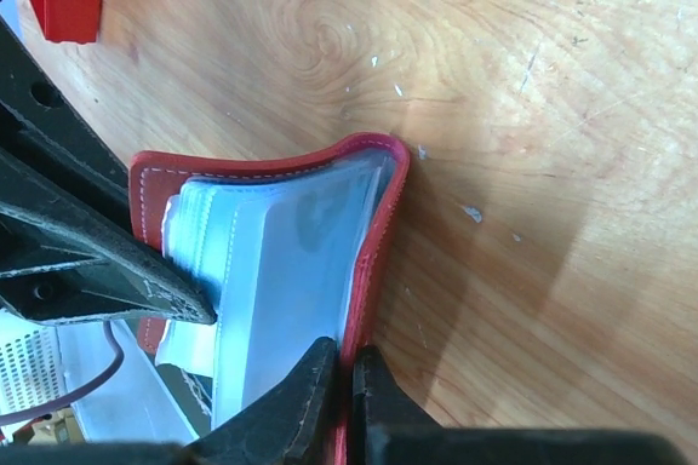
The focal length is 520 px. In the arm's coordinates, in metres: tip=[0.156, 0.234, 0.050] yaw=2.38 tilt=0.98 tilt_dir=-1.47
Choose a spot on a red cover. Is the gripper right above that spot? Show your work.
Red cover: pixel (160, 170)
Where the gripper would land: (435, 319)
Offset right in the picture ≈ -0.036 m
Offset up in the picture ≈ 0.050 m
Picture right, in the arm's axes = (cos(yaw), sin(yaw)) = (cos(2.38), sin(2.38)) = (-0.724, 0.690)
Picture up, in the arm's axes = (-sin(yaw), cos(yaw)) = (-0.690, -0.724)
Move = offset right × picture right + offset up × picture up = -0.036 × (-0.724, 0.690) + 0.050 × (-0.690, -0.724) = (-0.008, -0.061) m
Target = tip + move = (0.156, 0.234) + (-0.008, -0.061) = (0.148, 0.173) m
Distance to move = √((-0.008)² + (-0.061)²) = 0.062 m
Lined up (within 0.02 m)? 0.062 ≥ 0.02, so no
